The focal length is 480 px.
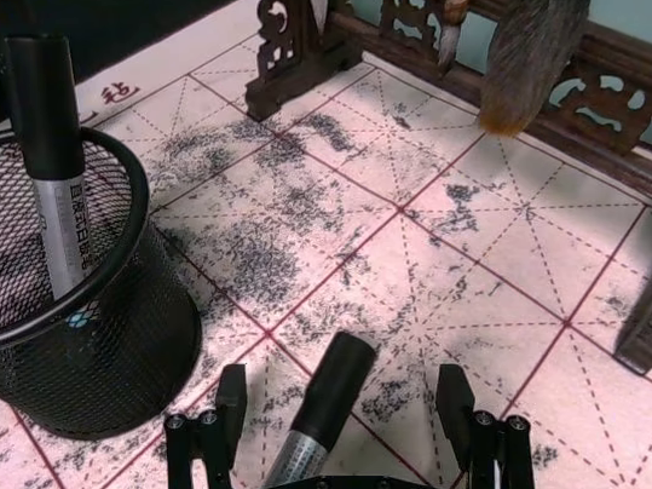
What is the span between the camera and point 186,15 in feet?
1.257

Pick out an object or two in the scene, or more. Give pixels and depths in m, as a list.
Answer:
- cap (334, 380): 0.192 m
- pen holder (119, 339): 0.157 m

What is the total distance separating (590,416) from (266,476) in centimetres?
13.5

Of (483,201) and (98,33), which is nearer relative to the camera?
(483,201)

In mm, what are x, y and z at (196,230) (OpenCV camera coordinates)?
(-70, -8, 256)

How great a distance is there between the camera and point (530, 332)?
221 mm

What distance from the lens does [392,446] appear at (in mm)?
194

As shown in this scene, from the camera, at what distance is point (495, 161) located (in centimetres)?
28.5

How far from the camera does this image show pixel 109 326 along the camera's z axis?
0.487 feet

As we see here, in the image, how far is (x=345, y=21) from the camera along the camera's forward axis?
0.268m

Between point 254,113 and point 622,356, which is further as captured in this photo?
point 254,113

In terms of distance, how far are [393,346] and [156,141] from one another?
0.195 meters

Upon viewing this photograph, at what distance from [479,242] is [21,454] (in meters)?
0.229

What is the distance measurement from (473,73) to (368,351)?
0.149 m

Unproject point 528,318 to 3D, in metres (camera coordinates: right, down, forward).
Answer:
(0.095, 0.035, 0.225)

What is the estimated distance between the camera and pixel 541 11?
0.540ft

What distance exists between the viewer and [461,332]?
0.222 metres

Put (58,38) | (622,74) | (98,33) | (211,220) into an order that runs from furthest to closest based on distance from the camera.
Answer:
(98,33) → (211,220) → (622,74) → (58,38)
